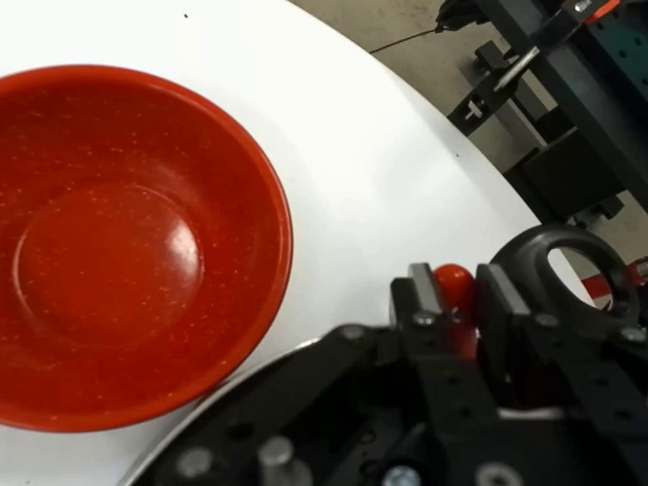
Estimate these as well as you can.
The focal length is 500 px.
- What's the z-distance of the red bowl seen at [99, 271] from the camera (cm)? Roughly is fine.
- Roughly 27 centimetres
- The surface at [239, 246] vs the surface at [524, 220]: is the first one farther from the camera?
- No
